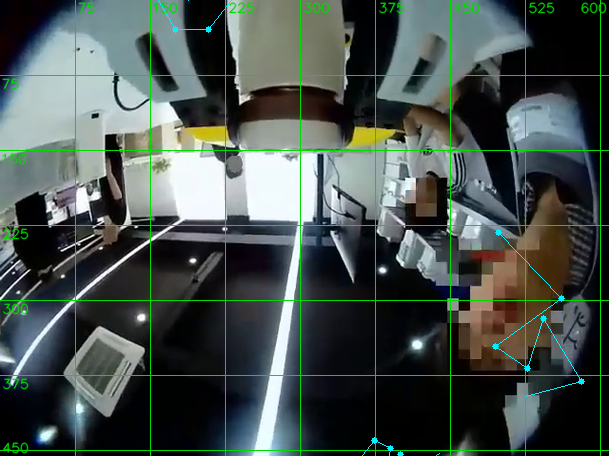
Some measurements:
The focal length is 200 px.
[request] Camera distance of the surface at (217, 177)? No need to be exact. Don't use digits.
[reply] Fourteen feet.
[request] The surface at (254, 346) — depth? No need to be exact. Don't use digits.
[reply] Seven feet.
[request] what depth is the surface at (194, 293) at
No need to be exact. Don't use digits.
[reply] Nine feet.
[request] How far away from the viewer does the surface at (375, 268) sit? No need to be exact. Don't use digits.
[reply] Eleven feet.
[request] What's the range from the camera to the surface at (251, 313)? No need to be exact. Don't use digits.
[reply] Eight feet.
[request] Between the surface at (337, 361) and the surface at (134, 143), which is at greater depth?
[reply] The surface at (134, 143).
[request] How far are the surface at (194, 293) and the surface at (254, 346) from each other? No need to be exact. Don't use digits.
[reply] Four feet.
